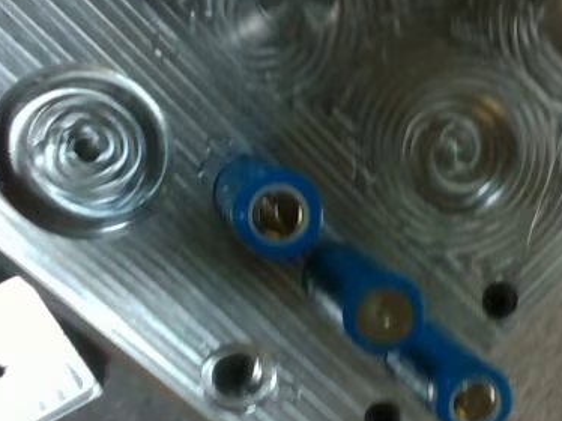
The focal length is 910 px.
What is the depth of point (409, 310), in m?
0.19
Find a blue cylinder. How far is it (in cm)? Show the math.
Pixel: (271, 205)
Opposite edges: (253, 250), (282, 169)
Apparent size = √((282 - 253)² + (250 - 169)²) = 86 px
Physical size ≈ 1.9 cm
Depth = focal length × physical size / apparent size = 910 × 1.9 / 86 = 20.1 cm
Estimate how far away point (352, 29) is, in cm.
22.2
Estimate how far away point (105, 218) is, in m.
0.22
